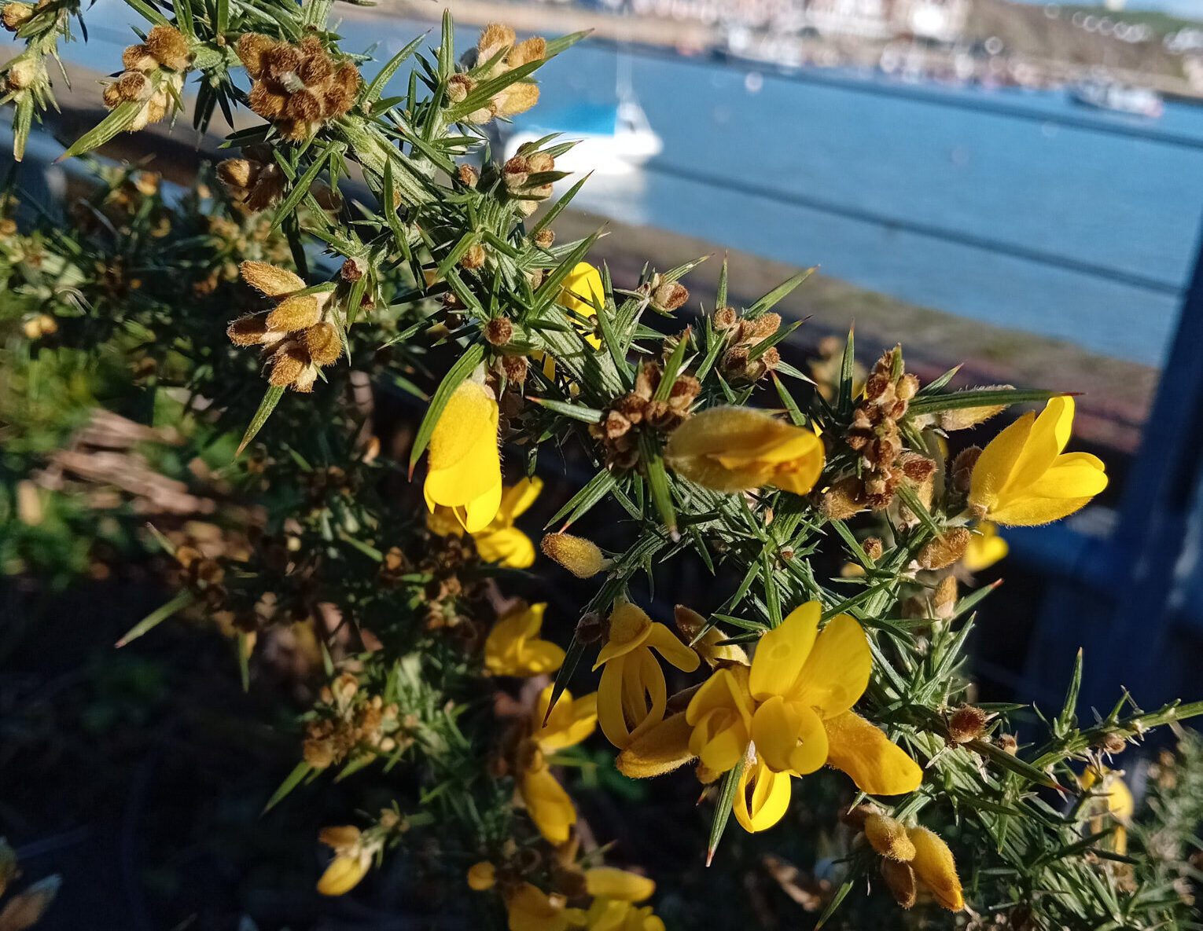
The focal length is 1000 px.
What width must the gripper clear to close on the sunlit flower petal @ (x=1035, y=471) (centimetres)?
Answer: 1.3
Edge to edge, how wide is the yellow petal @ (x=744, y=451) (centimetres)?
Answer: 0.8
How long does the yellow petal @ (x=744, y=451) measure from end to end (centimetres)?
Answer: 1.6
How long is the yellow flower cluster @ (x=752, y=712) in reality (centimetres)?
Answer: 3.6
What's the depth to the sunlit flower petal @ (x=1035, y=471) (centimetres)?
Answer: 12.3
